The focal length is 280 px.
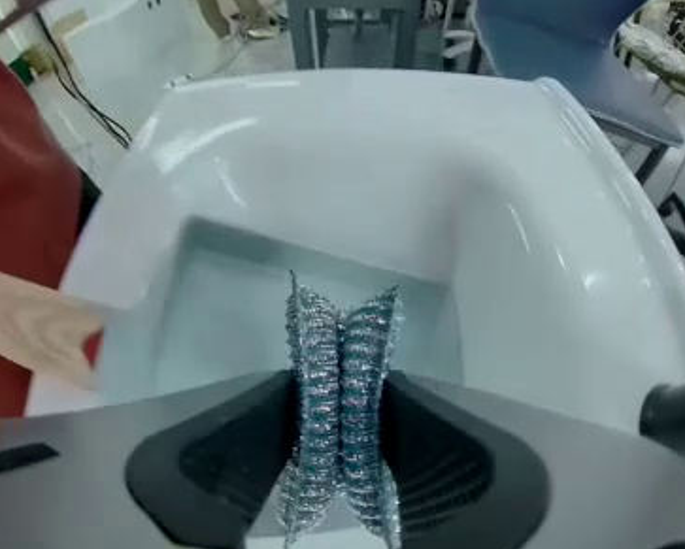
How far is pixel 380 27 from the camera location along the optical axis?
3.412 feet

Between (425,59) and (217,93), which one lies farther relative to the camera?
(425,59)

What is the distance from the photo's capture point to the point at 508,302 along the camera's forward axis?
0.169 meters

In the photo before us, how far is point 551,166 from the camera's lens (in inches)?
6.89

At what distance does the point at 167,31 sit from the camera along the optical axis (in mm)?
1978

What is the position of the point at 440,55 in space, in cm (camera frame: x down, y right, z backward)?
(-115.3, 52.8, -120.8)

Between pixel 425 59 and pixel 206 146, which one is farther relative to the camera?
pixel 425 59

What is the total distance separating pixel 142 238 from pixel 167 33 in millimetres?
3407

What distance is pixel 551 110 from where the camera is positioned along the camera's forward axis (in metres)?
0.196

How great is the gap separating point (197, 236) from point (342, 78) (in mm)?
187

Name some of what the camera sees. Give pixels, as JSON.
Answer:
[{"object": "steel-wool scrubber", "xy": [342, 323]}]

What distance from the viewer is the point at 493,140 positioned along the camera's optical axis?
0.617ft

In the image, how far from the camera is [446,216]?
0.190 m

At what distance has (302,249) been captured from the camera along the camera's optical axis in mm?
179

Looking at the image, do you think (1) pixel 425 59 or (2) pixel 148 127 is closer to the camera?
(2) pixel 148 127

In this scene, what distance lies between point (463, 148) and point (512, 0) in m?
0.611

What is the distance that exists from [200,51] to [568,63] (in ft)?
8.452

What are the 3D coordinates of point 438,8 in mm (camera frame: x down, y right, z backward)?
(-1737, 642, -1349)
